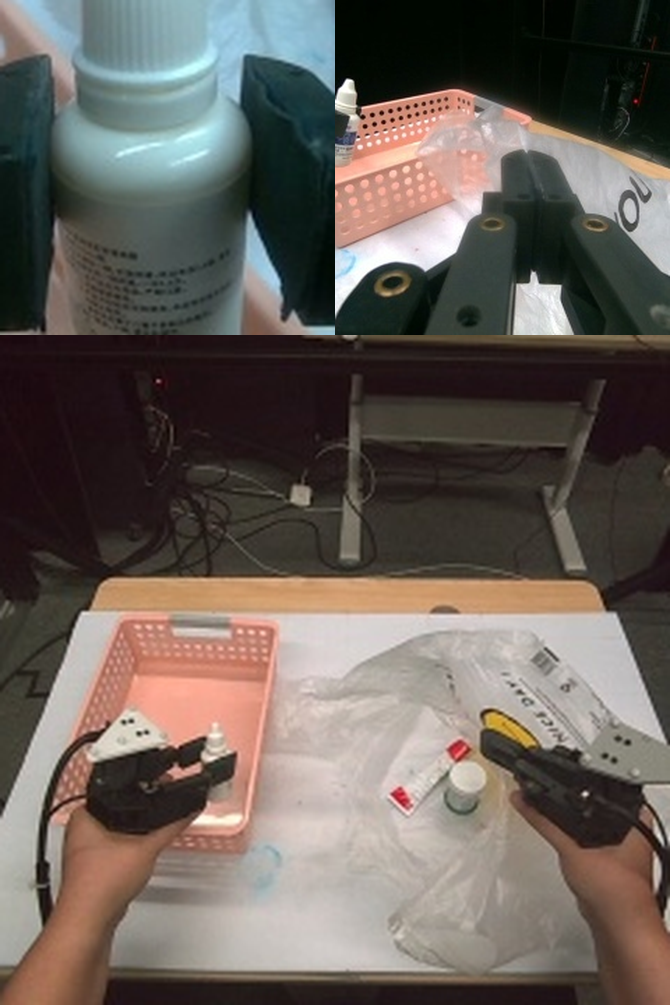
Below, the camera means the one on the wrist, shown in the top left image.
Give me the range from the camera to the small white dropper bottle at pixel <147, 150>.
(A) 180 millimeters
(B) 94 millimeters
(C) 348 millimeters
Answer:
(B) 94 millimeters
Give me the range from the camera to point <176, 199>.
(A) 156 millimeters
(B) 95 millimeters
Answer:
(B) 95 millimeters
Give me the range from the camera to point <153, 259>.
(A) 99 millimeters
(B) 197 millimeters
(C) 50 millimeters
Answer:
(A) 99 millimeters
